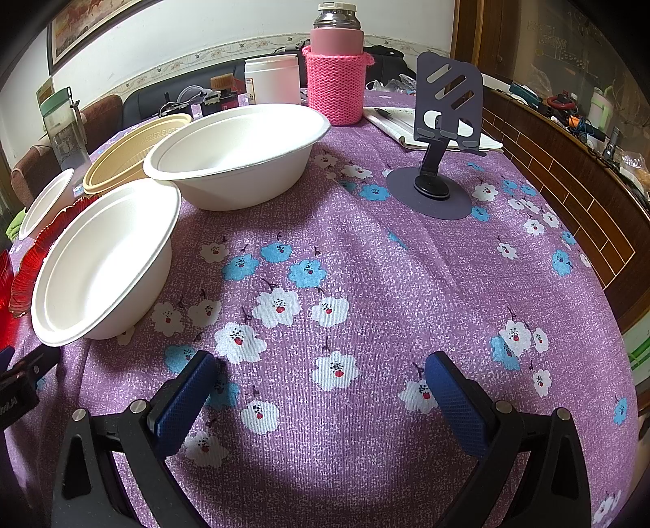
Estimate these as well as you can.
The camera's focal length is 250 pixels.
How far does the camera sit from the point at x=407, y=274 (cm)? 13.5 centimetres
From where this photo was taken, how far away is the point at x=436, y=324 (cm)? 11.9 centimetres
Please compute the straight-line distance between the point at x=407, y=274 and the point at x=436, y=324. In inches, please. 1.3 inches
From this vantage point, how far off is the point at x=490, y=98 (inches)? 27.4 inches
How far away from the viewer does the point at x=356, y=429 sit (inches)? 3.7 inches
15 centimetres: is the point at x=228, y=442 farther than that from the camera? no
